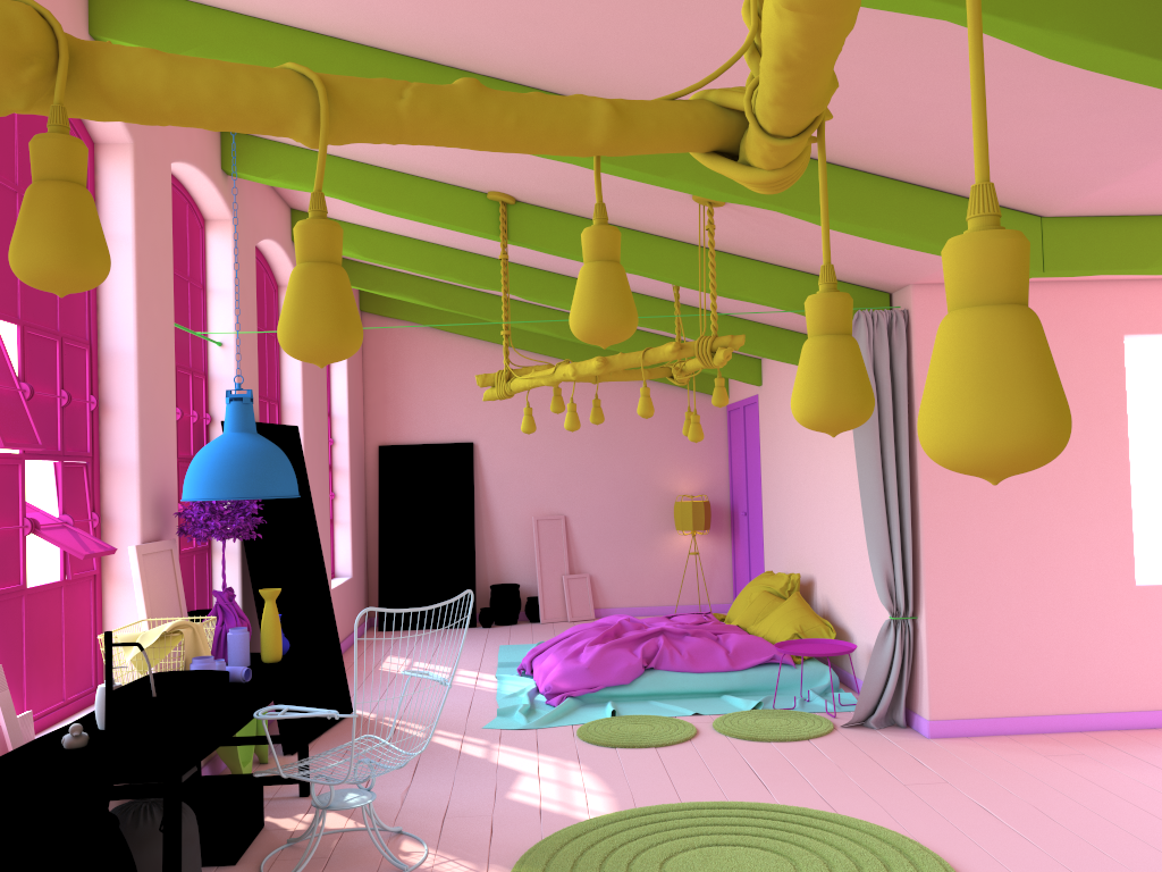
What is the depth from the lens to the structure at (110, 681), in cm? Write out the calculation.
Edges: (106, 631), (106, 732)
Actual size across the line of sight ≈ 39.4 cm
Apparent size = 732 − 631 = 101 px
Focal length ≈ 1010 px
Depth = focal length × actual size ÷ apparent size = 1010 × 39.4 ÷ 101 = 394.0 cm
